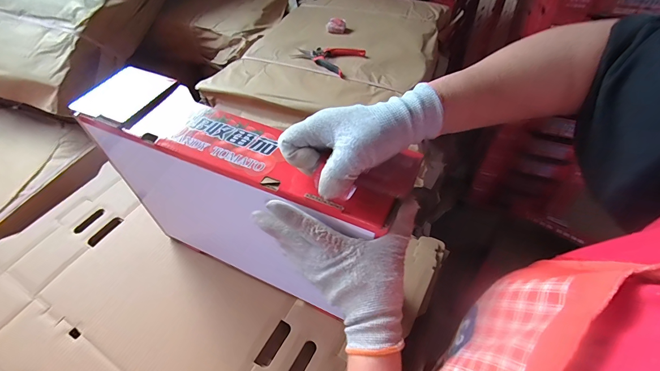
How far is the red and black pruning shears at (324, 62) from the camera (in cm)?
83.2
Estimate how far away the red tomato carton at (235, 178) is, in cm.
45.0
